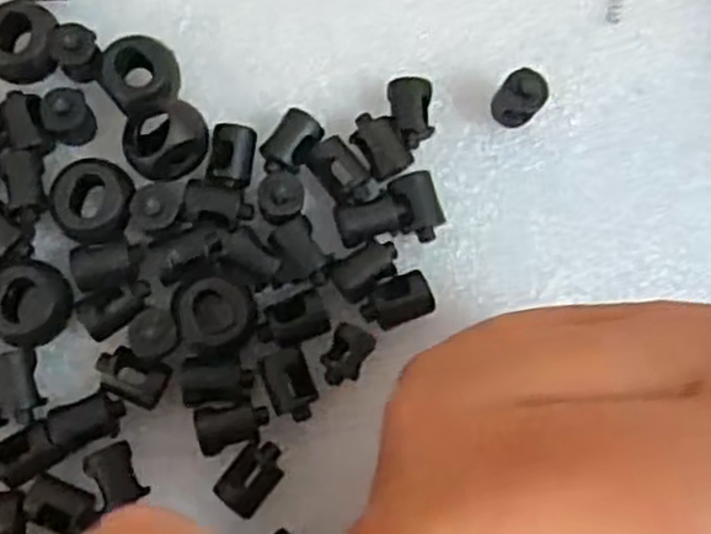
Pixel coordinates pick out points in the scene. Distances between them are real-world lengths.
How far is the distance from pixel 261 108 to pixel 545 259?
71 mm

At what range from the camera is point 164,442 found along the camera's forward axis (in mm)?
182

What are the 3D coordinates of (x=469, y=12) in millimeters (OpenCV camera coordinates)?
(26, -59, 200)

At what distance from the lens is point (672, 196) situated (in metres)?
0.199

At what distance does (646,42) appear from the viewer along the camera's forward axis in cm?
20.2

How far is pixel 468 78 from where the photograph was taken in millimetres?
197

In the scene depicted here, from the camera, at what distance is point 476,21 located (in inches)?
7.88

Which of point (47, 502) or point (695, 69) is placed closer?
point (47, 502)

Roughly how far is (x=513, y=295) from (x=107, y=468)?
93mm

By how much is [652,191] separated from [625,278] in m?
0.021

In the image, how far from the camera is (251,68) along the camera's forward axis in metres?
0.193

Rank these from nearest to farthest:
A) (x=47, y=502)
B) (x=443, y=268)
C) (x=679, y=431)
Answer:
(x=679, y=431)
(x=47, y=502)
(x=443, y=268)

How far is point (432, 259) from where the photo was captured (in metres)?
0.192

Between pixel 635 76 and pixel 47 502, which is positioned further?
pixel 635 76

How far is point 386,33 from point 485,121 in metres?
0.030

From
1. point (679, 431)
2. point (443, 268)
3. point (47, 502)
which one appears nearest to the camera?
point (679, 431)

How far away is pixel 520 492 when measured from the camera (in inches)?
3.81

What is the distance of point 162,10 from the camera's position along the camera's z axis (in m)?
0.193

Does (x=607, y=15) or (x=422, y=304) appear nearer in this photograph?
(x=422, y=304)

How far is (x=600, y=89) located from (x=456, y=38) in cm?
3.4

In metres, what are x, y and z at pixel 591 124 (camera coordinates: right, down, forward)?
(0.053, -0.032, 0.199)

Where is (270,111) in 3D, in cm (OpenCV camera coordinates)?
(-1.9, -3.5, 19.1)

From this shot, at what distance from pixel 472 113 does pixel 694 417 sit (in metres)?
0.110
